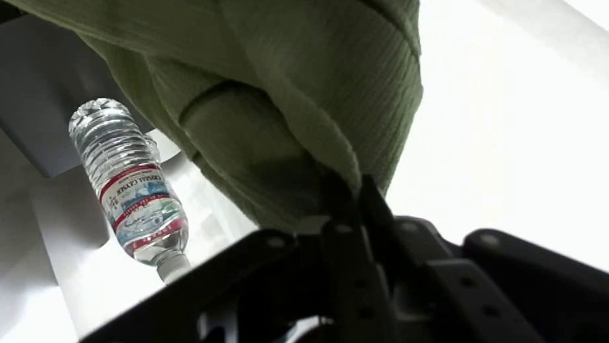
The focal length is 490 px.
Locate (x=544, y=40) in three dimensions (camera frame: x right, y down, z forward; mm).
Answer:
(387, -214, 820)

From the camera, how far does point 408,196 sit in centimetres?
80.7

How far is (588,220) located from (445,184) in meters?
0.196

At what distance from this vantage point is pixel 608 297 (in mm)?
106

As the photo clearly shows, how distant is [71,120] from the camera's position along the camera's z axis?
1.536 feet

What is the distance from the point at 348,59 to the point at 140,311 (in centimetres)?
10.9

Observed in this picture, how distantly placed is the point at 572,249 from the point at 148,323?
75.6 cm

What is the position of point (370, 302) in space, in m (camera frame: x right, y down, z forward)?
(0.012, 0.024, 0.093)

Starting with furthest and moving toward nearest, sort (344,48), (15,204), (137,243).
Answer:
(15,204) > (137,243) > (344,48)

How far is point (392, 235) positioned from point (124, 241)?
34.8 centimetres

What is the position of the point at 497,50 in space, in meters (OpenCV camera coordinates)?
(0.319, -0.203, 0.834)

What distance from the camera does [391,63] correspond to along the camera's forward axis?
0.168 meters

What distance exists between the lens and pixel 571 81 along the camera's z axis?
793 mm

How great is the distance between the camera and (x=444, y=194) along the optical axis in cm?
79.2

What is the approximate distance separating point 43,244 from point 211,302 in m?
1.065

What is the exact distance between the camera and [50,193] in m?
1.061

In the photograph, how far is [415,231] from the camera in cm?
12.9

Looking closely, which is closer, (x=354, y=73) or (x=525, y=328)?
(x=525, y=328)

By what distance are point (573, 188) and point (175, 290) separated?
2.531ft

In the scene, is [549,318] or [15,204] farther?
[15,204]

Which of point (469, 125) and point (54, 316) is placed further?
point (54, 316)

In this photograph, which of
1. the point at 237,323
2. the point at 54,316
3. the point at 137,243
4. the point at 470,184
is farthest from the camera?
the point at 54,316

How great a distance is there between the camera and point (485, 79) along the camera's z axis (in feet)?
2.704
